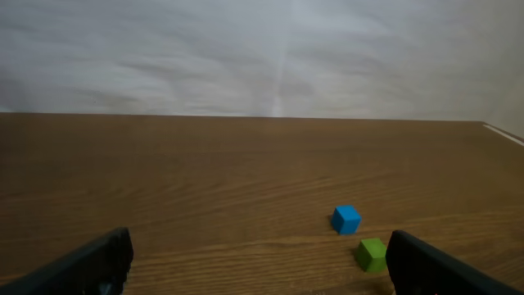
Operator: Tell me how far into the scene the blue cube at (345,219) sits, measured from the camera. Use m.
Robot: The camera is 0.349 m from the blue cube at (345,219).
Operator: i wonder if the blue cube at (345,219) is wider than 0.064 m
Robot: nope
